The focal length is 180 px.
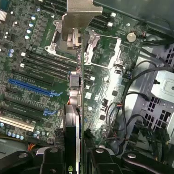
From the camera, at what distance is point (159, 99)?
1.285ft

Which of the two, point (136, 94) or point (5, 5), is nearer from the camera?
point (5, 5)

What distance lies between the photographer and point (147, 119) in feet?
1.35

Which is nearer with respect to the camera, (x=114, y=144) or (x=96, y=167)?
(x=96, y=167)

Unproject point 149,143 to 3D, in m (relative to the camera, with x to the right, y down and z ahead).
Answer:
(0.112, 0.101, 0.346)

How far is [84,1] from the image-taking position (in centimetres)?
12.0

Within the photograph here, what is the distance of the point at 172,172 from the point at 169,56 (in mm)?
357

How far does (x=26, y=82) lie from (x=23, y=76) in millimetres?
14

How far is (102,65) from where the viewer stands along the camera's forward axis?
0.39 m

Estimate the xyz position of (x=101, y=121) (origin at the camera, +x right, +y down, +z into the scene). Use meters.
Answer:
(0.031, 0.075, 0.406)

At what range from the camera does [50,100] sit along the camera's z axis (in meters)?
0.38

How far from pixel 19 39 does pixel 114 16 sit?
19.8 centimetres

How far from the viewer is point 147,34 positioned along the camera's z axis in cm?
41.4

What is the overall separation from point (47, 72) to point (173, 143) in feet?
0.88

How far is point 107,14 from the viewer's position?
0.38m

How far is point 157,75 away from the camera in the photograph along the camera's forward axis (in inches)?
12.94

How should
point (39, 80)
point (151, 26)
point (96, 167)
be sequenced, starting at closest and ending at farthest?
point (96, 167) < point (39, 80) < point (151, 26)
